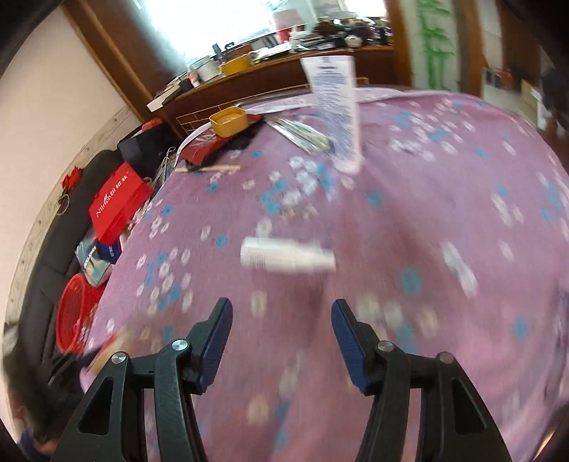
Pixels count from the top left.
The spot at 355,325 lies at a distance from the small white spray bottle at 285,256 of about 0.138 meters.
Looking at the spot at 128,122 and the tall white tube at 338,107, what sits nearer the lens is the tall white tube at 338,107.
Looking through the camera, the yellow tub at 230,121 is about 0.366 meters away.
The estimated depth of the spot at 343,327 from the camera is 0.091 meters.
